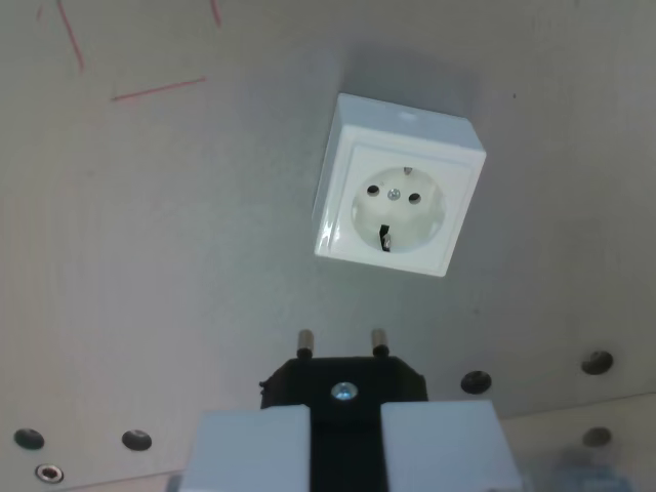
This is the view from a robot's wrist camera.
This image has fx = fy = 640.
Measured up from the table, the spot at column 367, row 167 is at 2 in.
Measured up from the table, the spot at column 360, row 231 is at 2 in.
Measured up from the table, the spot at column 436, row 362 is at 0 in.
